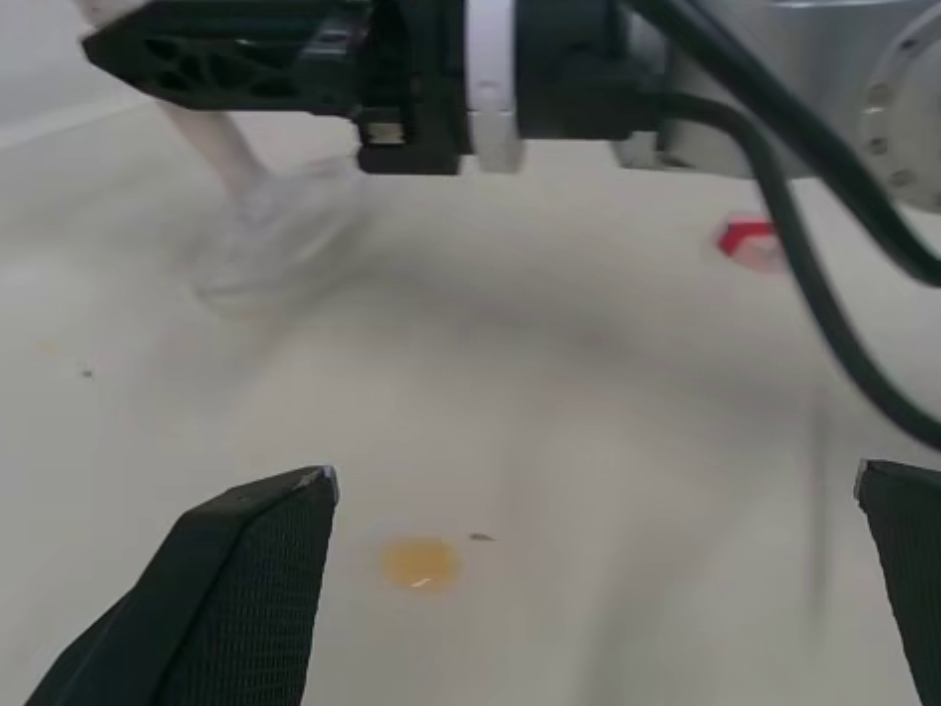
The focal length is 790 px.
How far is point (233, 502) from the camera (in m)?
0.080
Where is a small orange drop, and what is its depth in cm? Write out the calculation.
Location: (420, 565)
Opposite edges: (384, 564), (458, 564)
Size in pixels = 458 − 384 = 74 px
True size ≈ 1.8 cm
Distance from the camera = focal length × true size / size in pixels = 790 × 1.8 / 74 = 19.2 cm
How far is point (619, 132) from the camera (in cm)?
17.6
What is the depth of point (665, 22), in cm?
15.7
